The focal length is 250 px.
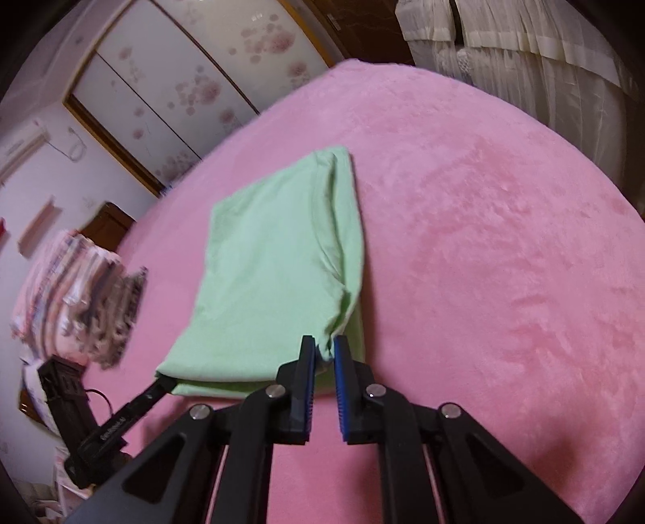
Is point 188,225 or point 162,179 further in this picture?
point 162,179

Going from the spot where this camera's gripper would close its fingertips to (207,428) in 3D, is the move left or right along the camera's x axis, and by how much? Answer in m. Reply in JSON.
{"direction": "left", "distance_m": 0.037}

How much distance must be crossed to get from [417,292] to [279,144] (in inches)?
19.64

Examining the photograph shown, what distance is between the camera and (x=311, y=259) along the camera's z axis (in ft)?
0.66

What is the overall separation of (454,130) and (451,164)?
7.2 cm

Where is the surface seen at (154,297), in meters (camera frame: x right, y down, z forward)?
(-0.384, 0.043, 0.465)

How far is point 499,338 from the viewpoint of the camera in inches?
4.45

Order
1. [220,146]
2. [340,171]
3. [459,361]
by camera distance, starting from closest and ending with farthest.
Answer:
[459,361]
[340,171]
[220,146]

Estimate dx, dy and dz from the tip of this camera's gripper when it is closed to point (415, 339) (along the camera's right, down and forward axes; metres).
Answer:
(0.057, 0.001, 0.014)

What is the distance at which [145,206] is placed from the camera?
1.92 m

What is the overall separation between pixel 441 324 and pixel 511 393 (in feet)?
0.21

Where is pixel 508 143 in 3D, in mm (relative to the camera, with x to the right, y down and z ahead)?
(191, -139, 170)

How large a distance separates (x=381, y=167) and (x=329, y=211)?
8.5 centimetres

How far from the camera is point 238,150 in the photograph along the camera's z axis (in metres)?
0.80

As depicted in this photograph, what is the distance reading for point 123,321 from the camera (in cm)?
46.9

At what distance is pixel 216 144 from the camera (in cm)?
181.0

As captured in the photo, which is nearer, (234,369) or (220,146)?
(234,369)

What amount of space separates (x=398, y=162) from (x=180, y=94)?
2.20 meters

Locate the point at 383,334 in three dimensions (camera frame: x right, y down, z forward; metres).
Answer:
(0.040, 0.037, 0.156)

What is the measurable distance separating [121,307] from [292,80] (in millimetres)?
1899

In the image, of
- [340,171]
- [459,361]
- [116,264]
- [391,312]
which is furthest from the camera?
[116,264]

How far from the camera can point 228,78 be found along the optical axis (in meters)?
1.35

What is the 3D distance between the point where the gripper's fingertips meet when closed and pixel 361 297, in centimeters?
6.2

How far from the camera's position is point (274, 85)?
1.46 meters

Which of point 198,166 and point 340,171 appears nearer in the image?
point 340,171

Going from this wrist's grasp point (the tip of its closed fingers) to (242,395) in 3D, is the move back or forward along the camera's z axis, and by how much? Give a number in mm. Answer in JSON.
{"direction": "forward", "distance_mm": 40}

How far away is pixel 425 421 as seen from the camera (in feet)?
0.21
